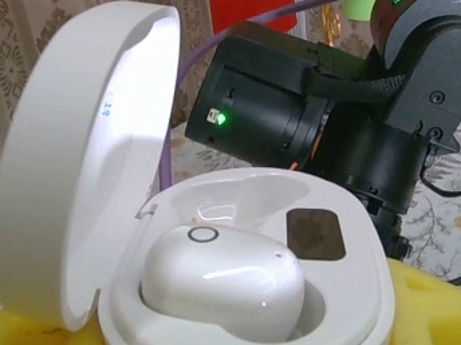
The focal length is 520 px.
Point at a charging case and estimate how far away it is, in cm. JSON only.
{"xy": [85, 256], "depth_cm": 6.9}
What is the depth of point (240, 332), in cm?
6.0
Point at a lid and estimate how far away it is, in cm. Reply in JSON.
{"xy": [91, 121], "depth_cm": 5.5}
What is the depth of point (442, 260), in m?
0.411
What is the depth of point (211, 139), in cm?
27.2
